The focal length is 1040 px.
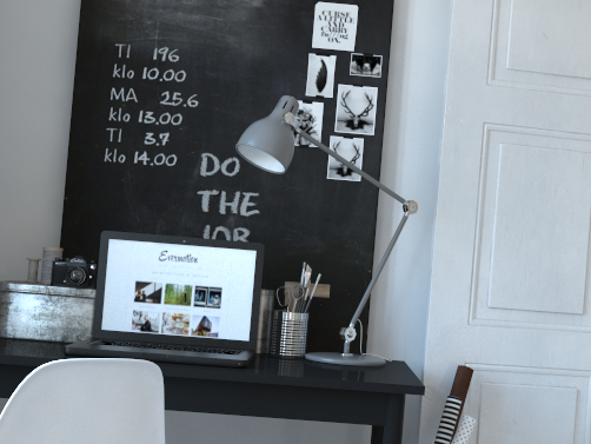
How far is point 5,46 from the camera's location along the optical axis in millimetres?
3301

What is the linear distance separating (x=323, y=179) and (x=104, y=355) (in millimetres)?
959

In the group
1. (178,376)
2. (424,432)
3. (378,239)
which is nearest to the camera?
(178,376)

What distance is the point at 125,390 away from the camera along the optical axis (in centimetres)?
200

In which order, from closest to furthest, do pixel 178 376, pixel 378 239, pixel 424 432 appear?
pixel 178 376 < pixel 424 432 < pixel 378 239

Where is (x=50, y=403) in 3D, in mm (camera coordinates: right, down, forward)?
(-445, 331, 1930)

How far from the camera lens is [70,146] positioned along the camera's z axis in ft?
10.6

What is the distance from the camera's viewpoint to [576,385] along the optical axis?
3.11 meters

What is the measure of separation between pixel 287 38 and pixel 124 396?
60.7 inches

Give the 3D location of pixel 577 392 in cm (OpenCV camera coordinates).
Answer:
(86, 52, 311)

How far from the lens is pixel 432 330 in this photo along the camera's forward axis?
3055 millimetres

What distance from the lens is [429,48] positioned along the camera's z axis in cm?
326

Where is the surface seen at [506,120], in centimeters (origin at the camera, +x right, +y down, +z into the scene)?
(63, -30, 310)

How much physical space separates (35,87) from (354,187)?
1031mm

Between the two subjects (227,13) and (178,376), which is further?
(227,13)

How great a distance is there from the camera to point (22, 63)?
330 cm

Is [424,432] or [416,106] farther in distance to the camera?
[416,106]

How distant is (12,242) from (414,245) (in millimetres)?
1240

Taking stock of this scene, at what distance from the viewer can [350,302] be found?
3179 mm

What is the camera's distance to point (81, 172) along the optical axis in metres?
3.22

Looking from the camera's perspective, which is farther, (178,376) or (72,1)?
(72,1)

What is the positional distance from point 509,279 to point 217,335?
892 millimetres

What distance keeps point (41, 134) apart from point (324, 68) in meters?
0.89
